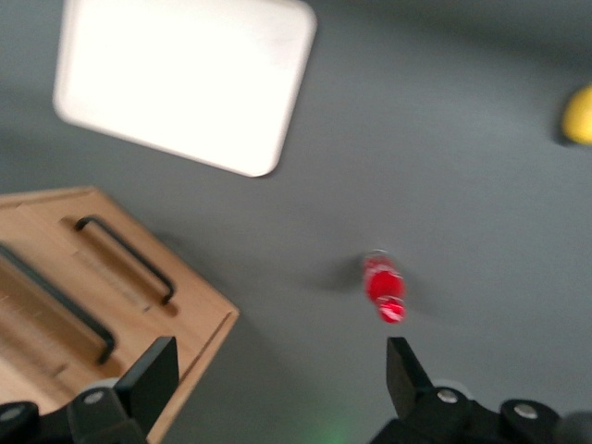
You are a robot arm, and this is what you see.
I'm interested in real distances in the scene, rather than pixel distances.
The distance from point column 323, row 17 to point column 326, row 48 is forty-five millimetres.
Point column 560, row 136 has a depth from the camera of five hundred forty millimetres.
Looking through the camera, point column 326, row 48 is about five hundred forty-five millimetres away.
